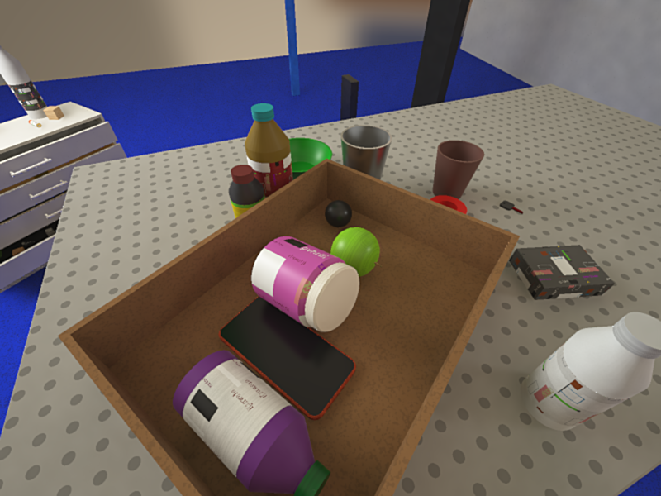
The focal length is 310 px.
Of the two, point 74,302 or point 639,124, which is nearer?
point 74,302

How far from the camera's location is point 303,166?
626 mm

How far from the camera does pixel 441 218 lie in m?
0.432

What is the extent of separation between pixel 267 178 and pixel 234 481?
14.46 inches

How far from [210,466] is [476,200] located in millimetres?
539

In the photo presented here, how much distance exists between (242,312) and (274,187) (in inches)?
8.02

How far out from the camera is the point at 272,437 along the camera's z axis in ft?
0.779

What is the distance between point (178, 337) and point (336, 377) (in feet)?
0.622

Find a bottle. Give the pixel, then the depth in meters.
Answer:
(249, 427), 0.242 meters

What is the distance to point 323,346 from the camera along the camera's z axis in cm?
35.0

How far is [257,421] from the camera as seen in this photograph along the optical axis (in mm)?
245

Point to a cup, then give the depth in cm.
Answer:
(454, 170), 50.8 cm

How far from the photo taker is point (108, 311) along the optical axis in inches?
12.16

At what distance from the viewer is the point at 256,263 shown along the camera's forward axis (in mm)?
352

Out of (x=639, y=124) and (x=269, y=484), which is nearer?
(x=269, y=484)

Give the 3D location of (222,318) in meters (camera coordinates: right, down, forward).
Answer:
(-0.131, 0.086, 0.383)

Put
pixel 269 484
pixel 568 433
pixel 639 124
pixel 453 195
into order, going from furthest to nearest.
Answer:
pixel 639 124
pixel 453 195
pixel 568 433
pixel 269 484

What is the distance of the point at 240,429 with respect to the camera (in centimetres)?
24.2

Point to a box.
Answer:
(559,272)

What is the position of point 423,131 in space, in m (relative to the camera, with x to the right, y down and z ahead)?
(0.222, -0.279, 0.750)
